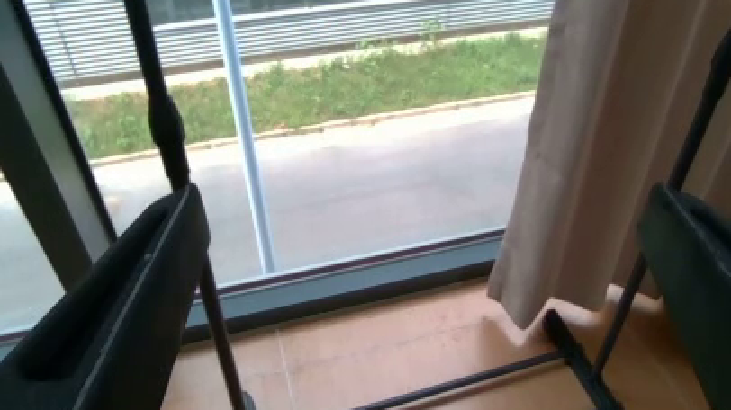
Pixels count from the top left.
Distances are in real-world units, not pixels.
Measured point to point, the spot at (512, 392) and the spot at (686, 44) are 0.8 m apart.
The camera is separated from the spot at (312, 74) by 1.2 m.
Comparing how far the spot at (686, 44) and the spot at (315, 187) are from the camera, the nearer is the spot at (686, 44).
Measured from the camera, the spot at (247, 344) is 1.4 m away.
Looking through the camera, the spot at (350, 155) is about 1.3 m away.
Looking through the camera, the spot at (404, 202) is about 1.5 m away.
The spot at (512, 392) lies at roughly 1.3 m from the camera.
